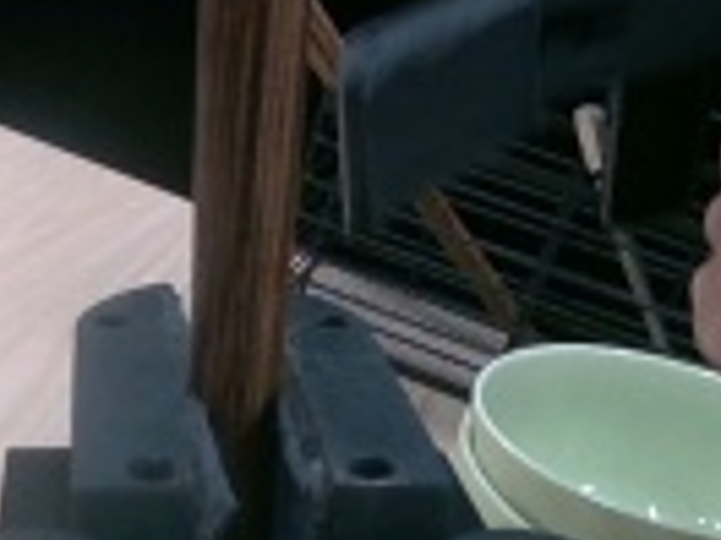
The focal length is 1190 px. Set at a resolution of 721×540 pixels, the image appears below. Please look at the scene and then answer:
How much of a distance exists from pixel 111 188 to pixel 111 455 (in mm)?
600

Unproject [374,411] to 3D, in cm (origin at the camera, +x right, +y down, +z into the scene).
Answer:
(0.1, 1.0, 8.7)

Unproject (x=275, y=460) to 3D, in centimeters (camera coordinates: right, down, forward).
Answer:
(-0.6, 1.4, 8.7)

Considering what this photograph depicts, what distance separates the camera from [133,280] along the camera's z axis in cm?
56.8

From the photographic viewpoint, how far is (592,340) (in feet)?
1.694

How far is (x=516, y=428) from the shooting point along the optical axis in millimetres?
428

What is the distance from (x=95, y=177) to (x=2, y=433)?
0.856ft

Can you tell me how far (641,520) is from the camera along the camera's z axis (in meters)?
0.351

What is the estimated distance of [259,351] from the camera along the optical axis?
0.087 metres

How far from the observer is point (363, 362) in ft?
0.312

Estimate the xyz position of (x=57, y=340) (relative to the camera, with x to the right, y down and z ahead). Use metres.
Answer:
(-0.132, 0.031, 0.501)

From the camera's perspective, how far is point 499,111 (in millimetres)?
191

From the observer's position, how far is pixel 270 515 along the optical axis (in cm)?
8.9

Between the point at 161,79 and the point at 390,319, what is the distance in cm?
75.6

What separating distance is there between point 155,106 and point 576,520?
3.306ft

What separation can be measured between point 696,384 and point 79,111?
1015mm

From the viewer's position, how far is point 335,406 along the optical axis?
87mm
